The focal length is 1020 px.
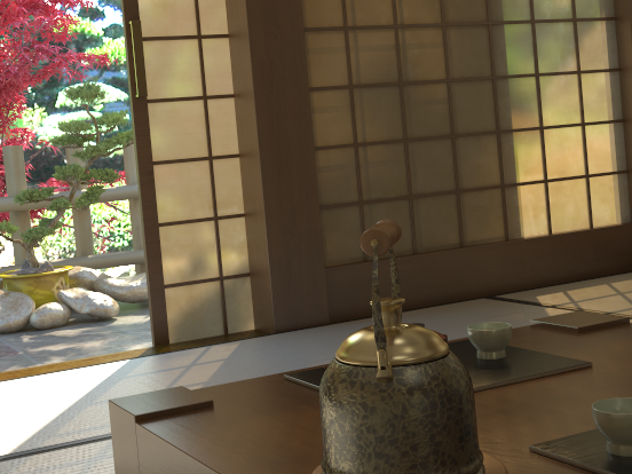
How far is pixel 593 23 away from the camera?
16.4 ft

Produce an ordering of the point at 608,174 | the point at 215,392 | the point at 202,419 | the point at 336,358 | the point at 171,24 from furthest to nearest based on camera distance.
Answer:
the point at 608,174, the point at 171,24, the point at 215,392, the point at 202,419, the point at 336,358

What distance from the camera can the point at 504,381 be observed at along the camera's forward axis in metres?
1.59

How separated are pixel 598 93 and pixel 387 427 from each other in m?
4.25

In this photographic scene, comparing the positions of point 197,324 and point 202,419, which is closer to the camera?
point 202,419

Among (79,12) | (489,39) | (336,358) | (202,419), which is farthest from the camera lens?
(79,12)

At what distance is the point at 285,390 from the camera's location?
1.65 meters

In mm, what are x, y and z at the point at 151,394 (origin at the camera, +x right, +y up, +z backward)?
(-267, -256, -1649)

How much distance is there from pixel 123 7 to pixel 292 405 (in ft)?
9.03

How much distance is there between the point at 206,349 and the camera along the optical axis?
3847 millimetres

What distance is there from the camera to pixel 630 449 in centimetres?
120

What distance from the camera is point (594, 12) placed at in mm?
5002

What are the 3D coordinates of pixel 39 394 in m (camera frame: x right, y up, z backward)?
(-0.91, -0.52, -3.29)

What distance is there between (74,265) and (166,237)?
8.23 feet

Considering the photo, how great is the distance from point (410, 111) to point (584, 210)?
1.09 metres

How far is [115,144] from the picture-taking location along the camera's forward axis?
19.0 ft

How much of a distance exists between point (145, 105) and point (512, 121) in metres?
1.76

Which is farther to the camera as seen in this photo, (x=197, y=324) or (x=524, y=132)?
(x=524, y=132)

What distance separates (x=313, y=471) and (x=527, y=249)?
3.68m

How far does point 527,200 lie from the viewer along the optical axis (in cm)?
483

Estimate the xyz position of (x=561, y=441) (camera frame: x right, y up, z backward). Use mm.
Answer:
(293, -245, -1270)

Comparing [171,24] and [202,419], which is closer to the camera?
[202,419]

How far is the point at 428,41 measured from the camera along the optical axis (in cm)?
454
